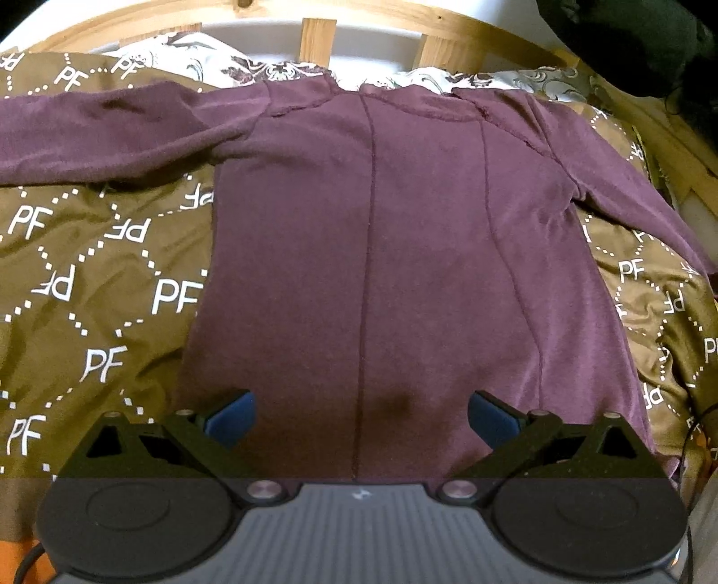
Query: Which of the two, point (296, 383) or the wooden slatted headboard @ (318, 40), is further from the camera?
Result: the wooden slatted headboard @ (318, 40)
Query: I wonder if the white patterned pillow @ (188, 57) is further away from the camera than the brown bedspread @ (98, 277). (yes/no)
Result: yes
Query: Does point (430, 332) appear deeper in the image than point (500, 459)? (yes/no)
Result: yes
Query: At what distance from the camera does point (403, 381) appear in centimeters?
Result: 19.7 centimeters
Query: How far is point (238, 493) from where the picture was taken in centimeters?
Result: 5.7 centimeters
Query: Guess how far point (208, 54) is from the lens. Measure in centimeters.
Result: 28.8 centimeters
Query: Could you estimate how far point (181, 196) is from the camera in centimeters?
Result: 23.1 centimeters
